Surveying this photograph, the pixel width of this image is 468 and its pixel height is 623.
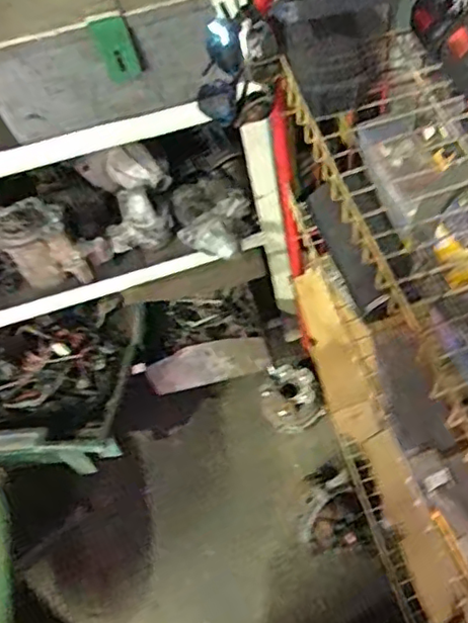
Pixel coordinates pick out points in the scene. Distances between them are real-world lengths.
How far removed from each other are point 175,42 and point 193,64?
0.127 feet

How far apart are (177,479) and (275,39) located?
1062 mm

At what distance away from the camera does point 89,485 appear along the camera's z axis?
1.449 metres

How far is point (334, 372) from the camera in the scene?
100.0 cm

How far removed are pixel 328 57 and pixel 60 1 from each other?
0.343 meters

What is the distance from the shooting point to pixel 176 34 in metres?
0.764

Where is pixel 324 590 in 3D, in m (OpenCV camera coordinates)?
(0.198, 0.565, 1.261)

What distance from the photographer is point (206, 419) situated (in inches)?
58.17

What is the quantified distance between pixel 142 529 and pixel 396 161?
3.291 feet

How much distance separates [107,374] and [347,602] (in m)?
0.678

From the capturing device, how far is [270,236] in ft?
3.687

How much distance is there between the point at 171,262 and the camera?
3.754 feet

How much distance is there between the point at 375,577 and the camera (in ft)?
4.018

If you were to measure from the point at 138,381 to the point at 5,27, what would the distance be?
34.21 inches

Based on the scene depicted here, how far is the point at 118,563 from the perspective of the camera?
1.388 meters

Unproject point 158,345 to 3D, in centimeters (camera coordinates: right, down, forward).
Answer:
(-14.4, 6.7, 134.7)

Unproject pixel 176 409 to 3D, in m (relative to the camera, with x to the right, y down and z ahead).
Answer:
(-0.116, 0.223, 1.484)

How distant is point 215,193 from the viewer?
110.0 centimetres
